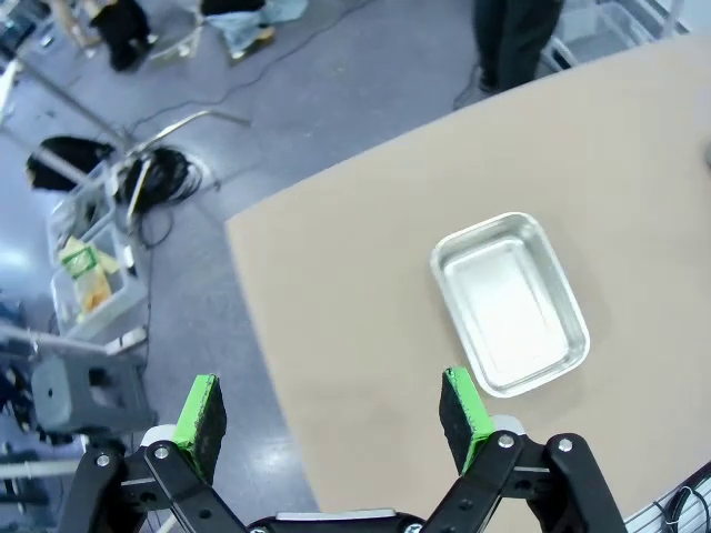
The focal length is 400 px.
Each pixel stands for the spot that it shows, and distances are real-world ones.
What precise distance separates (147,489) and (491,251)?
0.455 meters

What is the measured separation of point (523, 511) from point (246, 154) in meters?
1.651

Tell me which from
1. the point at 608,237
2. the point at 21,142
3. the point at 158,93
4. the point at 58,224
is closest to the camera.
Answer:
the point at 608,237

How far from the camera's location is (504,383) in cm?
43.3

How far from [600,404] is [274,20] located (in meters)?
2.224

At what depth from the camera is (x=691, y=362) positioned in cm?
37.4

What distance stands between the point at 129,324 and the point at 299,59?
1471 millimetres

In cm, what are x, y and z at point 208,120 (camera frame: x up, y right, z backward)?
(73.5, -71.4, -178.8)

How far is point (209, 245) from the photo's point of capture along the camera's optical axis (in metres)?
1.603

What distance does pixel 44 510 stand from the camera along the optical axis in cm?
147.6

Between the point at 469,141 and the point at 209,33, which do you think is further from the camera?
the point at 209,33

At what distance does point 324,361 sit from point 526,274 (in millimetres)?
267

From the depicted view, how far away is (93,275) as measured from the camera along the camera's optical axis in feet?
5.236

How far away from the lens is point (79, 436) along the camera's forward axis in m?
1.600

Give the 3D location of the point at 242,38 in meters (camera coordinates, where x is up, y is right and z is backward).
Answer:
(1.194, -0.574, -1.779)

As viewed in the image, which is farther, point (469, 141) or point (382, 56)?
point (382, 56)

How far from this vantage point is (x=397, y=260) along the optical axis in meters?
0.498

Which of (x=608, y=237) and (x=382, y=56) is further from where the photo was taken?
(x=382, y=56)

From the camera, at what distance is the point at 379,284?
0.496 meters

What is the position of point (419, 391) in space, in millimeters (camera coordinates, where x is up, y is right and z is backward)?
(-140, 75, -455)

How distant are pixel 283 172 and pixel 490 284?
129.3 centimetres

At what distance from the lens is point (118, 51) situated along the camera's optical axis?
2.051m

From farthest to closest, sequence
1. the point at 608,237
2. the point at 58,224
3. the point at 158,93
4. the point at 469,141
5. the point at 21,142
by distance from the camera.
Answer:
the point at 158,93, the point at 58,224, the point at 21,142, the point at 469,141, the point at 608,237
